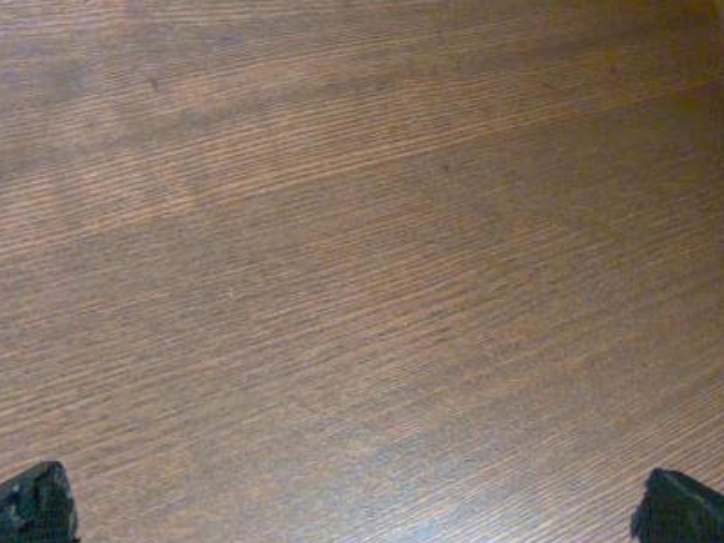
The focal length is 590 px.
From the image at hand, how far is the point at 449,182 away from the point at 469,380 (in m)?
0.114

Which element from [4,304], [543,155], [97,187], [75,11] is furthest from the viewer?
[543,155]

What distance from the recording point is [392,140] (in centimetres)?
34.0

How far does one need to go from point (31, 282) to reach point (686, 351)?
14.44 inches

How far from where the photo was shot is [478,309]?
1.069 feet

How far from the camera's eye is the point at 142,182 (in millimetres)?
289

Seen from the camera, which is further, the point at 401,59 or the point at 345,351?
the point at 401,59

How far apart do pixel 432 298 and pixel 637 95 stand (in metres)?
0.229

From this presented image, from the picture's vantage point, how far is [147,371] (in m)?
0.265

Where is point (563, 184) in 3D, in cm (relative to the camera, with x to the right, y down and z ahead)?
(12.6, -5.5, 37.1)

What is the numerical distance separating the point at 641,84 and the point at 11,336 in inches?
16.53

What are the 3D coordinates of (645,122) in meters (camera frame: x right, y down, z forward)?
(0.196, -0.103, 0.410)

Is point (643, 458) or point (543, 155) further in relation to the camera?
point (543, 155)

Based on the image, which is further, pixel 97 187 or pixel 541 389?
pixel 541 389

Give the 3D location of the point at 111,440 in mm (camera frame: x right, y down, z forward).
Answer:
(-109, 73, 253)

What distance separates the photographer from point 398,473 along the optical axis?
286mm

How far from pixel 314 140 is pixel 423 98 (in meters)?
0.077

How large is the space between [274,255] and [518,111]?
0.188 m

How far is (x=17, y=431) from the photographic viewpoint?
24.3 cm

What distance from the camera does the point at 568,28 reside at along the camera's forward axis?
41.2 centimetres

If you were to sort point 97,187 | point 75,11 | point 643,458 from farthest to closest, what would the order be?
1. point 643,458
2. point 75,11
3. point 97,187

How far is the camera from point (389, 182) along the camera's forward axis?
0.332m

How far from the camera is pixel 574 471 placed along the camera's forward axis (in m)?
0.317
